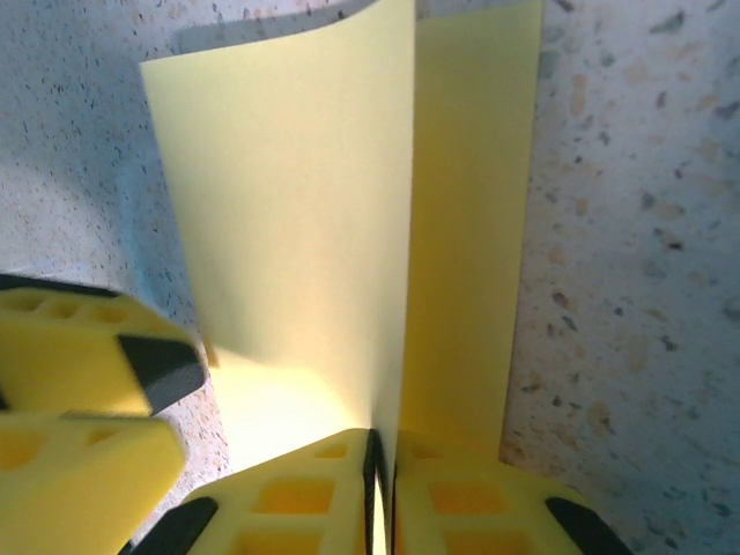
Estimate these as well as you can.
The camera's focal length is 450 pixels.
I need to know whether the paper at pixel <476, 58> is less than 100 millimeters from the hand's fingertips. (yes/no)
Yes.
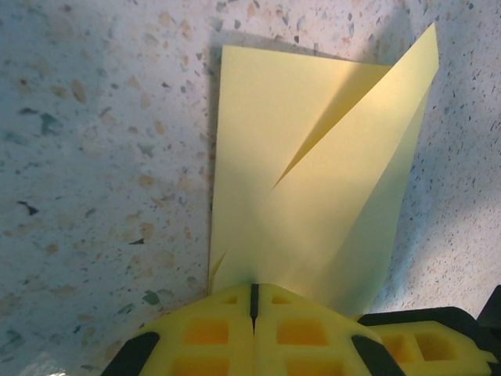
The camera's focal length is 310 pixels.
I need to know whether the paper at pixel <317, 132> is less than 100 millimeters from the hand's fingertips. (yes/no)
Yes.
